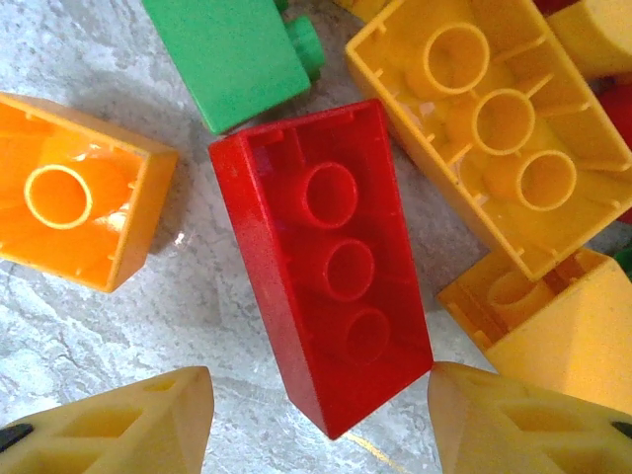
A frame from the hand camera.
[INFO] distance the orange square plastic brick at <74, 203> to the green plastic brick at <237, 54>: 0.051 m
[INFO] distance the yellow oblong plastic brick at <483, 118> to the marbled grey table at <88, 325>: 0.115 m
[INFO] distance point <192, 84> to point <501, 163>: 0.065 m
